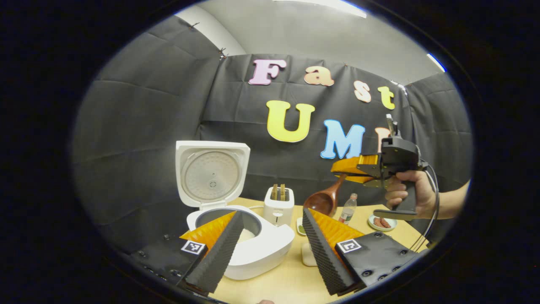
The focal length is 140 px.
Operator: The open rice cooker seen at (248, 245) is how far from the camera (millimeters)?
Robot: The estimated depth of the open rice cooker seen at (248, 245) from the camera is 267 millimeters.
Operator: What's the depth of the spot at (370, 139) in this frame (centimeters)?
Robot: The spot at (370, 139) lies at roughly 89.4 centimeters from the camera.
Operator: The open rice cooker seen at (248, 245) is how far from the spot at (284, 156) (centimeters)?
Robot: Measured in 3D, the distance from the spot at (284, 156) to the open rice cooker seen at (248, 245) is 76.2 centimeters.
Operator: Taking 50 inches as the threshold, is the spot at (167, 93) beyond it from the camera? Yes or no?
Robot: No.
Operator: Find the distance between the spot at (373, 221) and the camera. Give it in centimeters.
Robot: The camera is separated from the spot at (373, 221) by 53.9 centimeters.
